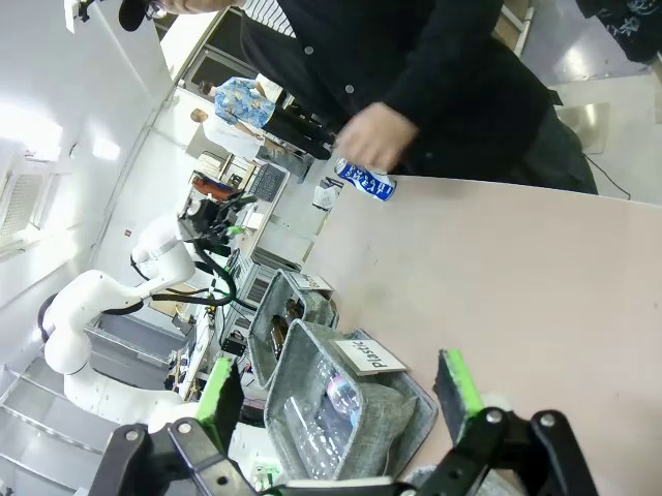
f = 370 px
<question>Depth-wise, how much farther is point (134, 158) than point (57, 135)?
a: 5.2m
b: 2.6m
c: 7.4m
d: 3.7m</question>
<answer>b</answer>
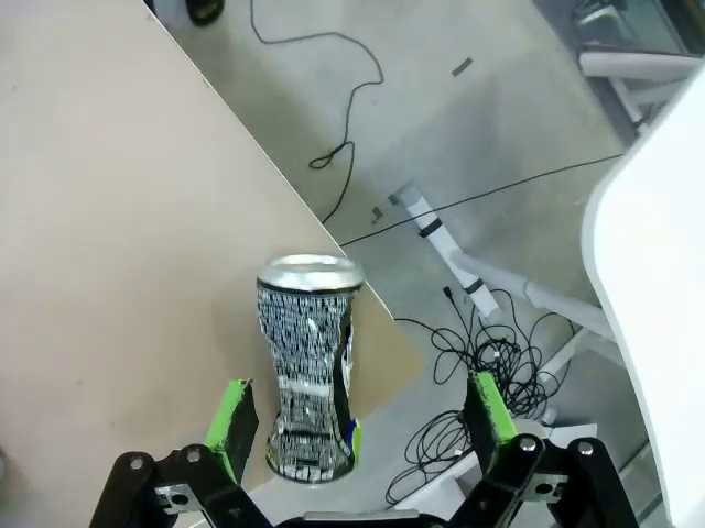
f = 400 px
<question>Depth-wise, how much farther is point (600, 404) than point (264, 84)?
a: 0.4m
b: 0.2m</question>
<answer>a</answer>
